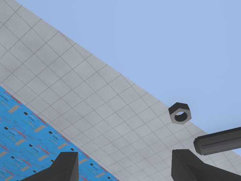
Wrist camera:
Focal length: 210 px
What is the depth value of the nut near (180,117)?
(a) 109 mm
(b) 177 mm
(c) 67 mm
b
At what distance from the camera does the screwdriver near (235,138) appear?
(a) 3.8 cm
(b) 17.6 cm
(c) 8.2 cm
b
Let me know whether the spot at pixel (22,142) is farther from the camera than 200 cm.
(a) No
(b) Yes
a
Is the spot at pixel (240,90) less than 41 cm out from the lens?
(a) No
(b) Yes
b
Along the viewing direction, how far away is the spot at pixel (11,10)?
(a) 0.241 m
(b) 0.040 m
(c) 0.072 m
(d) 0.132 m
d
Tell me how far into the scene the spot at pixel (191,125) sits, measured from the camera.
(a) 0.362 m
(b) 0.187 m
b
